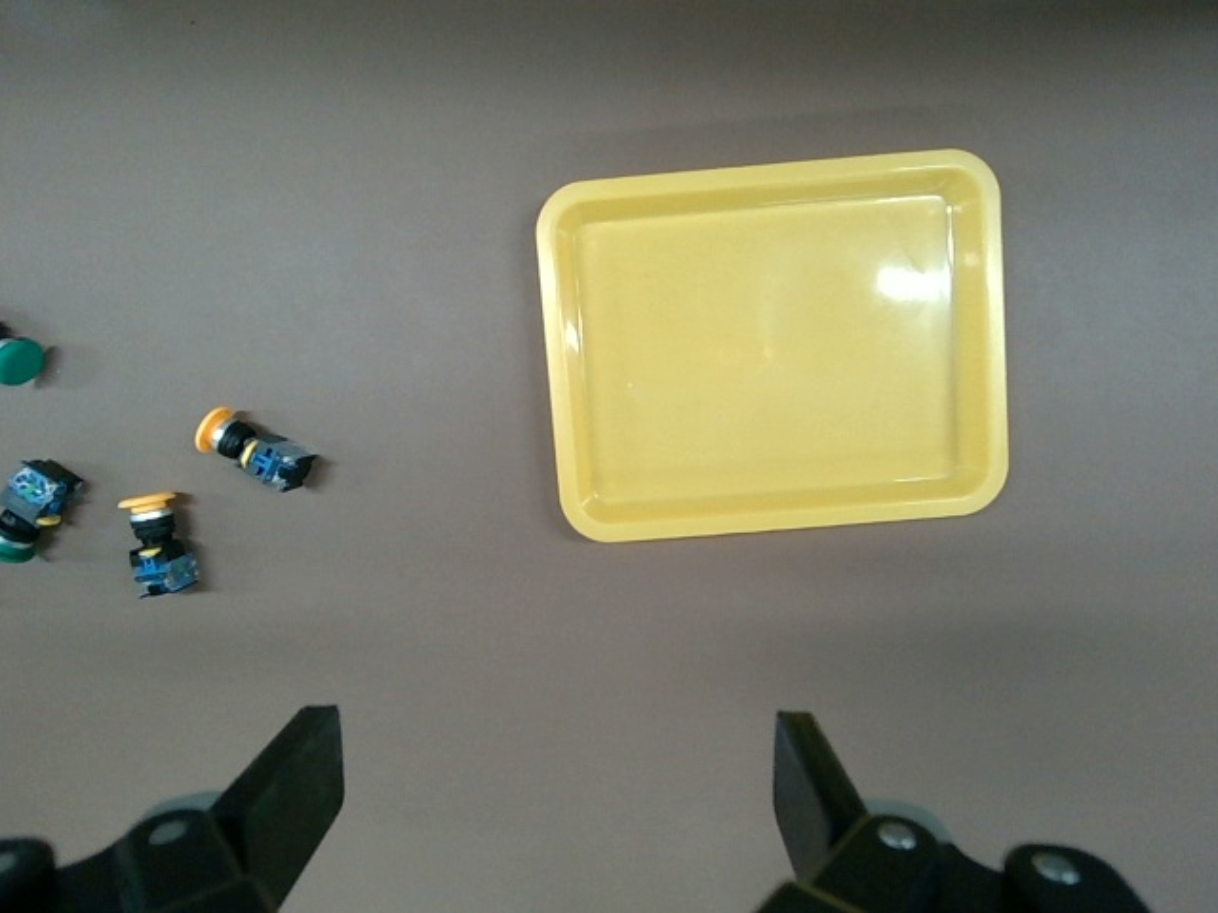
**Could you work out the distance between the yellow buttons at (x=157, y=543) and the yellow tray at (x=771, y=343)?**
0.498 meters

**Is the yellow tray at (x=771, y=343) small enough across to fit a 0.6 meters opening?**
yes

